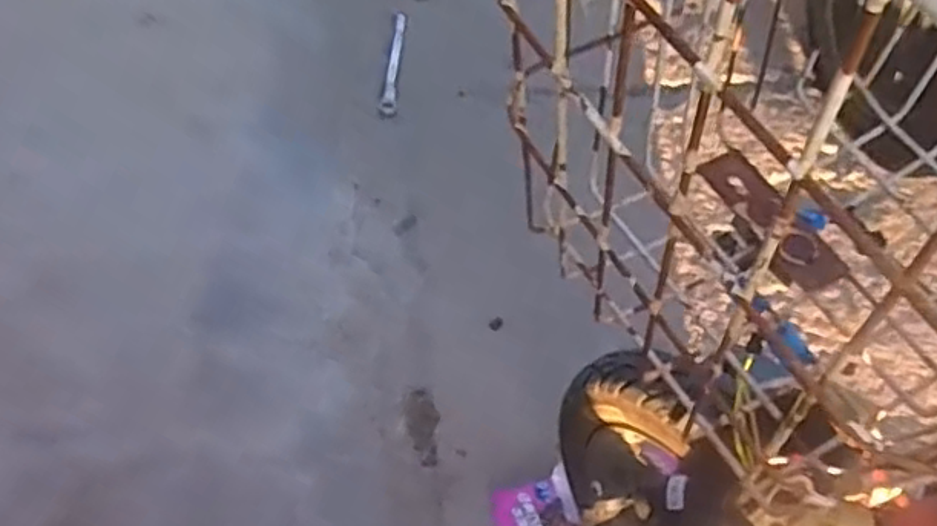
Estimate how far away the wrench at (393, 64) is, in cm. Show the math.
Edge pixels: (399, 12), (386, 117)
Actual size across the view ≈ 15.7 cm
Apparent size = √((399 − 386)² + (117 − 12)²) = 106 px
Focal length ≈ 870 px
Distance = focal length × actual size / apparent size = 870 × 15.7 / 106 = 128.9 cm
